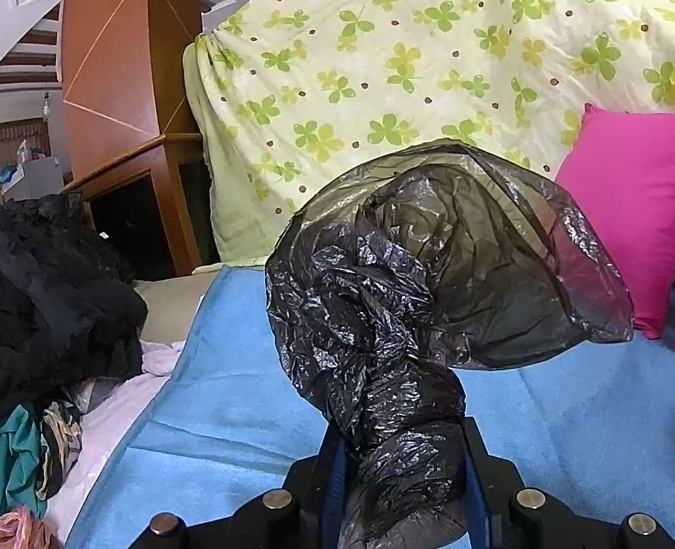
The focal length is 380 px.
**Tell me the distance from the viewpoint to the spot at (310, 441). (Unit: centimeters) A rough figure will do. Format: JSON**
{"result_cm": 40}

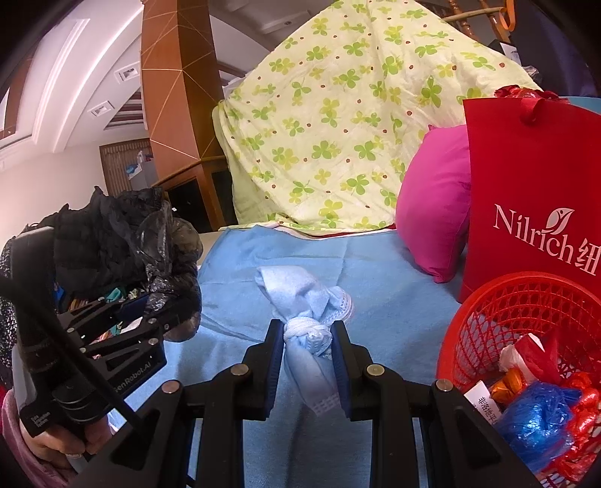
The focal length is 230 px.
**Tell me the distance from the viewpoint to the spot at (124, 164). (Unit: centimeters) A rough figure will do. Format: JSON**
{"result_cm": 318}

